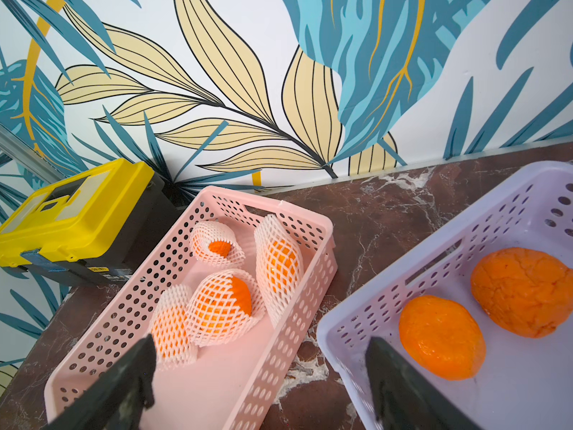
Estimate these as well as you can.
Of the purple basket seen at column 386, row 280 and pixel column 375, row 47, which has the smaller depth?

the purple basket seen at column 386, row 280

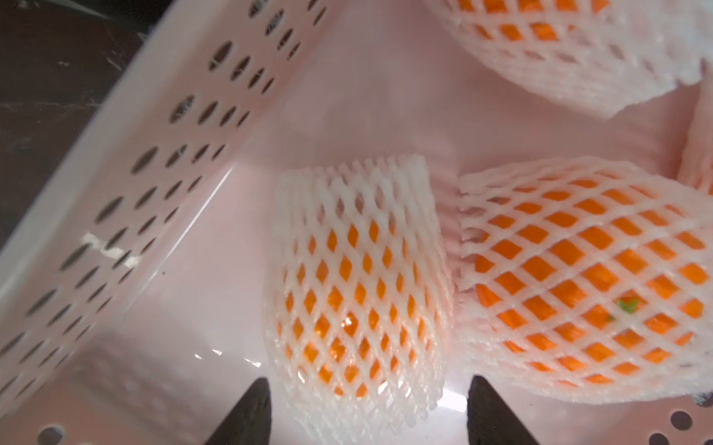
Of the pink basket seen at column 180, row 150 and pixel column 16, row 393, which has the smaller depth?

the pink basket seen at column 180, row 150

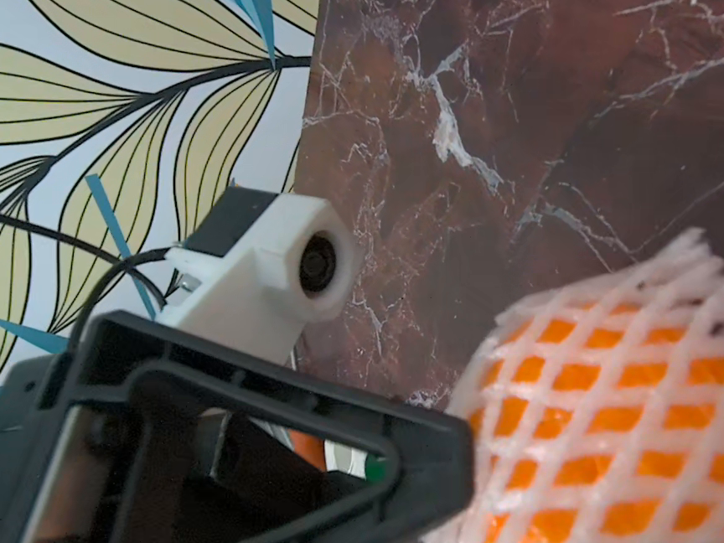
Of pixel column 102, row 39 and pixel column 658, row 187, which has the smaller depth?

pixel column 658, row 187

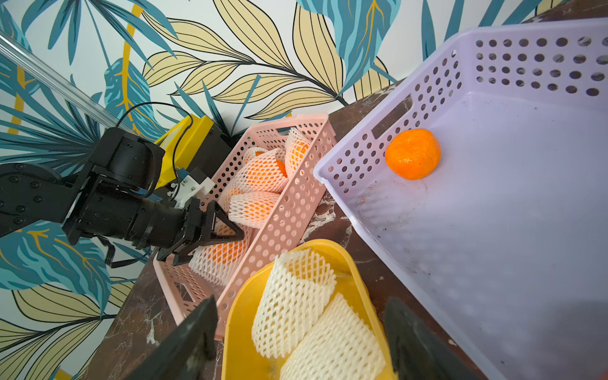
Of pixel column 333, row 223 and the smooth yellow tray seen at column 240, row 329, which has the smaller depth?

the smooth yellow tray seen at column 240, row 329

